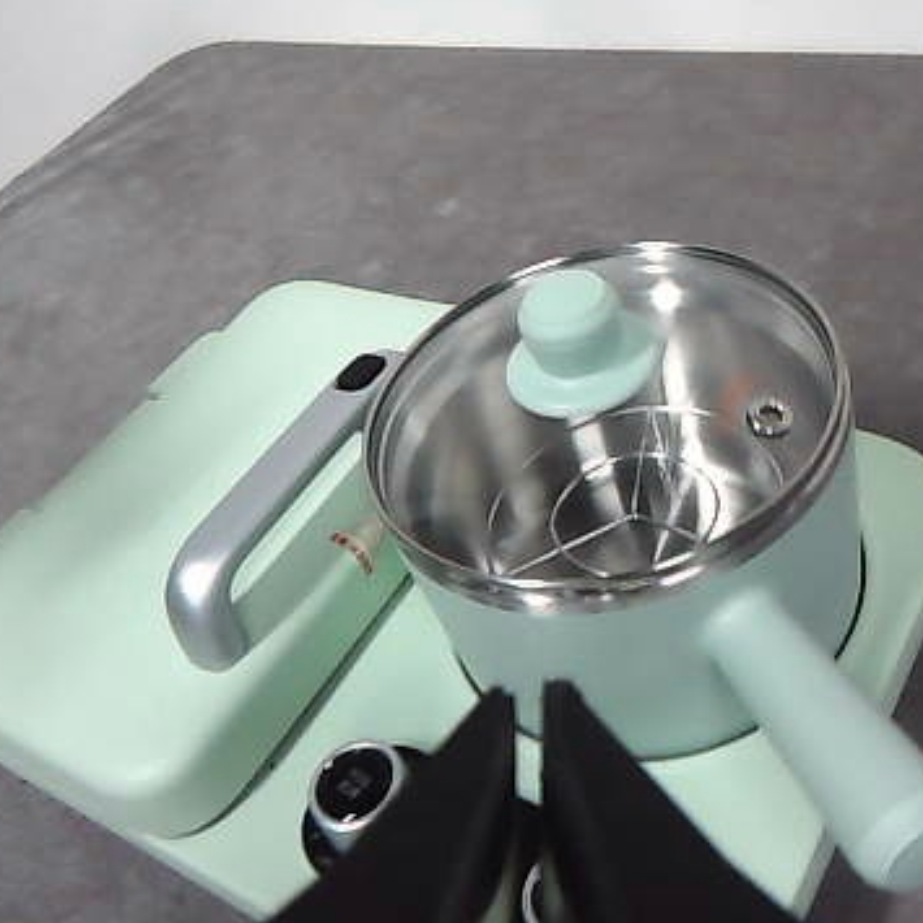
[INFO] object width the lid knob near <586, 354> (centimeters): 4.3
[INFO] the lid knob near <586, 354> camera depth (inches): 13.9
